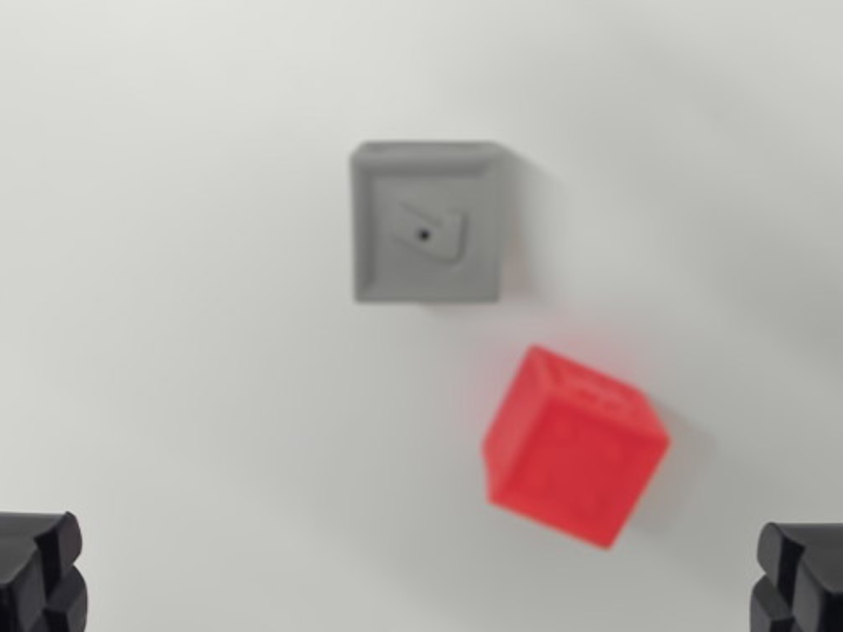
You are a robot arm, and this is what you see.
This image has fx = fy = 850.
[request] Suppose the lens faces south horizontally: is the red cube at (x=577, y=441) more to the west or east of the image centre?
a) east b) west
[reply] b) west
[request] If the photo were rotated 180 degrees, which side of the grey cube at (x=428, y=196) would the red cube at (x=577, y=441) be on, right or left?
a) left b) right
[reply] a) left
